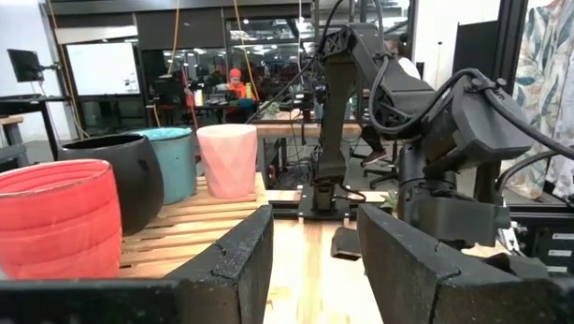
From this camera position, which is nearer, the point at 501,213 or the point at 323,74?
the point at 501,213

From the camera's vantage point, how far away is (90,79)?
4.617 metres

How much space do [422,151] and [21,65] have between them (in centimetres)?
402.8

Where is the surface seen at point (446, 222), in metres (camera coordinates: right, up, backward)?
(0.143, -0.054, -0.269)

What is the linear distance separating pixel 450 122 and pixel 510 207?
0.657m

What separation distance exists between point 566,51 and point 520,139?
4032 mm

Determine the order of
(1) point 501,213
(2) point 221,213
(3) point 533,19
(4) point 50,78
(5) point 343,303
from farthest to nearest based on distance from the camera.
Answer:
(4) point 50,78 → (3) point 533,19 → (5) point 343,303 → (2) point 221,213 → (1) point 501,213

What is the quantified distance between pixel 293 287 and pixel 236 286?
19.81 inches

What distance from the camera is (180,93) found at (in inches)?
181.77

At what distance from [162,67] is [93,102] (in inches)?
47.41

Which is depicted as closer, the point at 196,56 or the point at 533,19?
the point at 533,19

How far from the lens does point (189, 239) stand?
0.345m

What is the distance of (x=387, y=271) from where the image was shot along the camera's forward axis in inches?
3.17

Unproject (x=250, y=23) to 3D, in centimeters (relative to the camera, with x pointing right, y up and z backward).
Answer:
(-57.9, 216.2, -475.2)

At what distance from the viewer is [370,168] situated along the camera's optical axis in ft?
12.233

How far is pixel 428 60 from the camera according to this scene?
4.530 meters

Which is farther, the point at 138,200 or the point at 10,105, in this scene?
the point at 10,105

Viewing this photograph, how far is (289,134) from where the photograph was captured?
232.9 cm

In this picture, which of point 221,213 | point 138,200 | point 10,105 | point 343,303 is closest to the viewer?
point 138,200

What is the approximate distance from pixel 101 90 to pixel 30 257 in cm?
532.5

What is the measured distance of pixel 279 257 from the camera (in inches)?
24.05

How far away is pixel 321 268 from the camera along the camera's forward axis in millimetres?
572

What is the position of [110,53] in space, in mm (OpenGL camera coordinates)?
(-2665, 1632, -4558)
